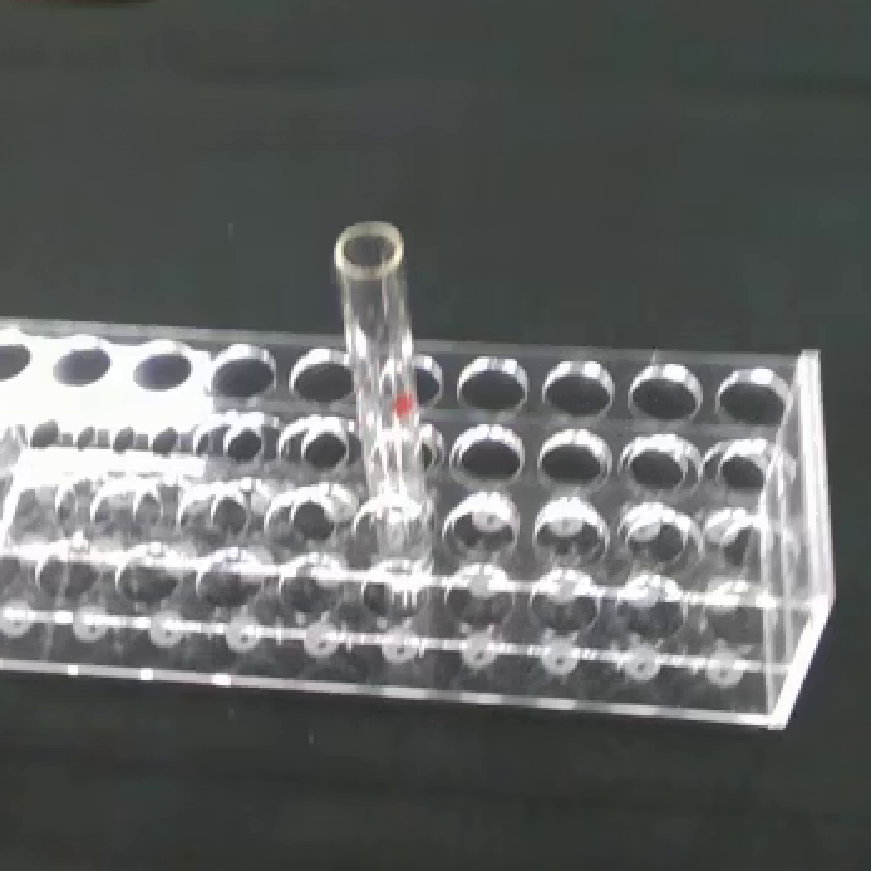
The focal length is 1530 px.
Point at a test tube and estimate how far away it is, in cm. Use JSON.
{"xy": [370, 257], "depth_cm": 36.8}
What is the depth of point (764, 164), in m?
0.577
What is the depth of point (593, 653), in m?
0.442
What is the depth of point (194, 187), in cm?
58.6
